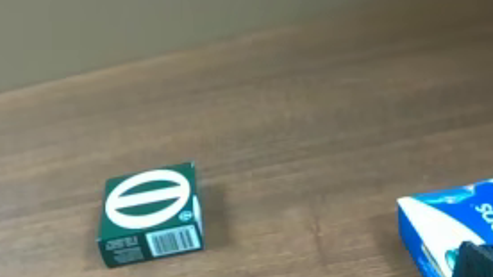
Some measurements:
The camera is separated from the dark green box by 373 mm.
The physical width of the dark green box comes out to 65 mm.
